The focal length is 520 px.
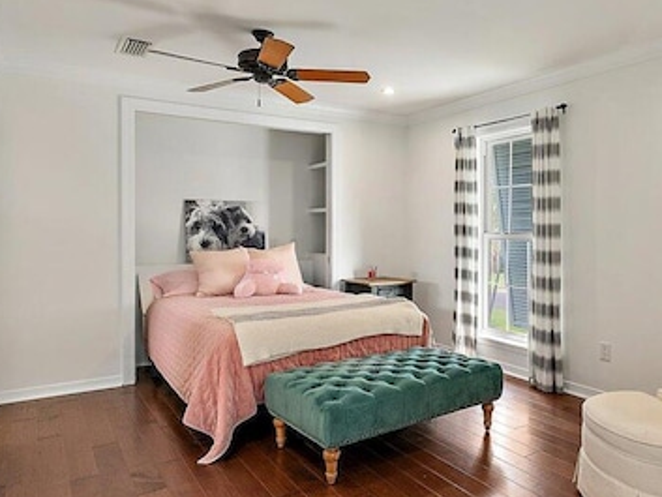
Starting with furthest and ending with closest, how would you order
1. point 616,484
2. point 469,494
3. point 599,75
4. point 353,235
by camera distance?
point 353,235, point 599,75, point 469,494, point 616,484

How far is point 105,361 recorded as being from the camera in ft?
15.1

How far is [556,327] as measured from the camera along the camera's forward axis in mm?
3843

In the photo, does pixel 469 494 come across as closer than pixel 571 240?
Yes

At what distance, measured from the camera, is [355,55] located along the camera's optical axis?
3.78m

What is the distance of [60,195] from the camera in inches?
175

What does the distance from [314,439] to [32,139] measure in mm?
3225

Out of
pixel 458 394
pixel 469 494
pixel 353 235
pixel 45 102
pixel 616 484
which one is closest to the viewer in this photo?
pixel 616 484

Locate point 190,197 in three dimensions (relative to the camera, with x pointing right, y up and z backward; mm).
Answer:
(-1329, 507, -5480)

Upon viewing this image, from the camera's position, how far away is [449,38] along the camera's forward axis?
3344 millimetres

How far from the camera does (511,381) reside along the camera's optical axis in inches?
168

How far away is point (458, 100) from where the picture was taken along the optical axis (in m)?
4.93

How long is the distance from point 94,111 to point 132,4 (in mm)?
1573

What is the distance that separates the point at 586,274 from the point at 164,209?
12.9 ft

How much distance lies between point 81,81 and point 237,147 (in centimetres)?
157

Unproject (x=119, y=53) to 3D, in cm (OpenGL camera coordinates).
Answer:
(-146, 139, -401)

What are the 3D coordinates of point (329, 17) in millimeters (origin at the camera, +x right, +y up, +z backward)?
(14, 1395, -3160)

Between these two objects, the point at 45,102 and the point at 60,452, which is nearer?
the point at 60,452

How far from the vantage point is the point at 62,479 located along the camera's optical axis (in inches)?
117

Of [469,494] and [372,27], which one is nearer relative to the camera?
[469,494]

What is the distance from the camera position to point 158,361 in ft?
14.1

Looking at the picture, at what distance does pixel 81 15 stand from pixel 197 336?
205 cm

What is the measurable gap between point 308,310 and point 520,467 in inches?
67.7
